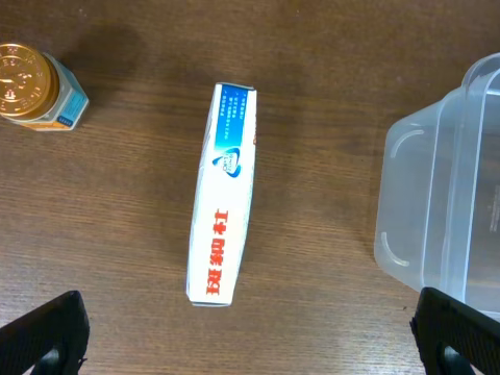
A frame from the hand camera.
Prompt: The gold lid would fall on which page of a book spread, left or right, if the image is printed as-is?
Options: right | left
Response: left

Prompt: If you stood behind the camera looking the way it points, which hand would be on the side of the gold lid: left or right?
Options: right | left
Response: left

